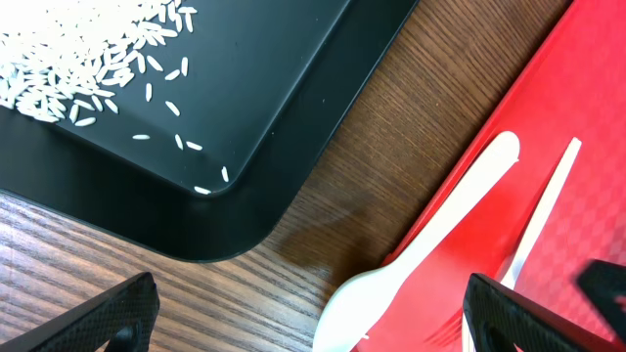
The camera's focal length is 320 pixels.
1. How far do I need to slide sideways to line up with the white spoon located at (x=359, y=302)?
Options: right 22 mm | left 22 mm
right 22 mm
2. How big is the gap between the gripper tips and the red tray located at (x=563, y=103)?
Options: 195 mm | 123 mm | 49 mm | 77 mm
195 mm
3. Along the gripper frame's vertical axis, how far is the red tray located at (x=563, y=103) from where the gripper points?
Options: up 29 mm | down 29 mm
up 29 mm
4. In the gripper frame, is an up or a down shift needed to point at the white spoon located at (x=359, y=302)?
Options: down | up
down
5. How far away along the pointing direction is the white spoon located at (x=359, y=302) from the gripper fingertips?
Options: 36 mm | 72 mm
36 mm
